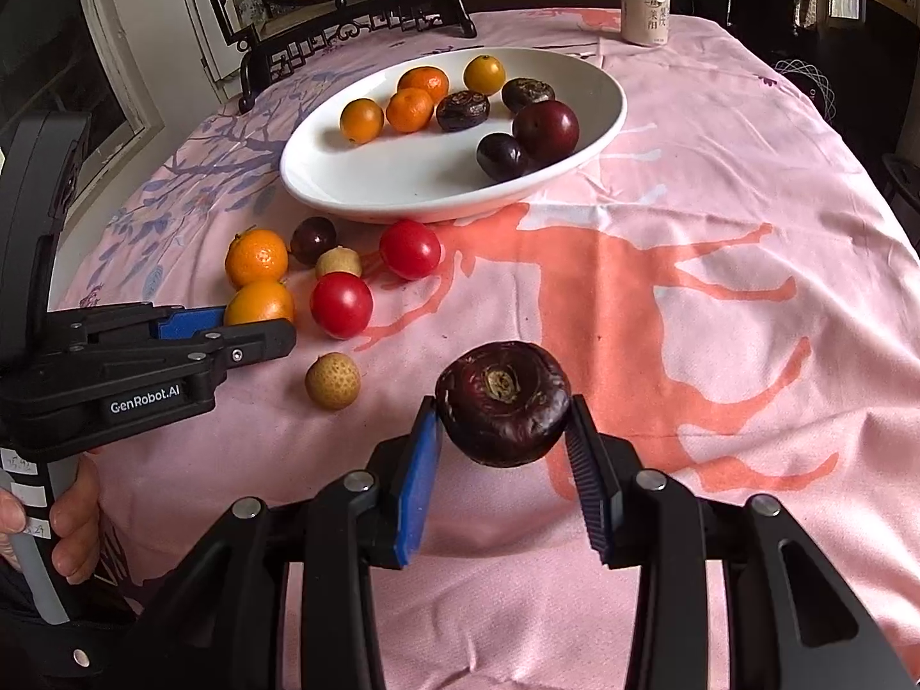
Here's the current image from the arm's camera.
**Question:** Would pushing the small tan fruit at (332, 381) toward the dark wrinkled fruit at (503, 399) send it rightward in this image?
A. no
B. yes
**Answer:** B

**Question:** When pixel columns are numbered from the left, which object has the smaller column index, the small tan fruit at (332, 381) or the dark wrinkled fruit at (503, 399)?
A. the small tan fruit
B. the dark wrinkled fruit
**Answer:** A

